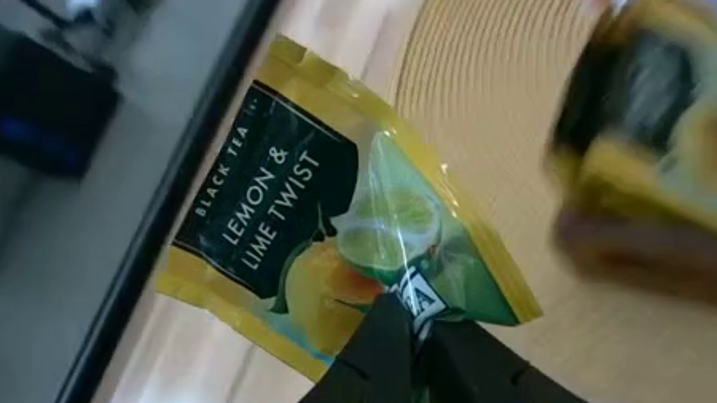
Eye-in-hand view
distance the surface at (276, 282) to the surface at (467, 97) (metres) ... 0.23
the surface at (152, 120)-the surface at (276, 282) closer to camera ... surface at (276, 282)
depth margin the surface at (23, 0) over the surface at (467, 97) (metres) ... 2.51
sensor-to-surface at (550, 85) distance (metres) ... 0.29
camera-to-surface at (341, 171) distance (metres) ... 0.11
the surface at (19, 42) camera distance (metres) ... 2.12
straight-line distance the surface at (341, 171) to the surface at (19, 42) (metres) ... 2.49
